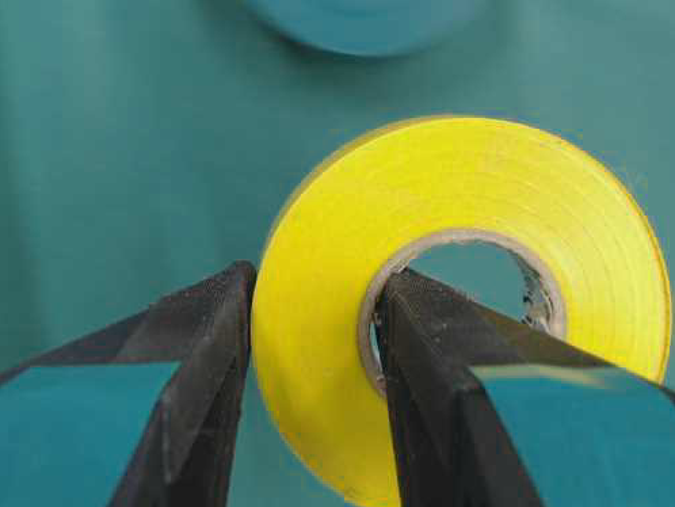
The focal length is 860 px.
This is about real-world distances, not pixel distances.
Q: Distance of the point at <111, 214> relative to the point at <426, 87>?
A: approx 92 millimeters
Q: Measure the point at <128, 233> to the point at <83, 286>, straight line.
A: Estimated: 19 millimeters.
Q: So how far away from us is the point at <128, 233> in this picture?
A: I'd say 232 millimeters.
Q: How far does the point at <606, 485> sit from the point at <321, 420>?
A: About 75 millimeters apart.
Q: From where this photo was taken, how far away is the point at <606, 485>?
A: 75 millimeters, roughly.
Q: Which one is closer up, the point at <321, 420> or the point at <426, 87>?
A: The point at <321, 420>, I think.
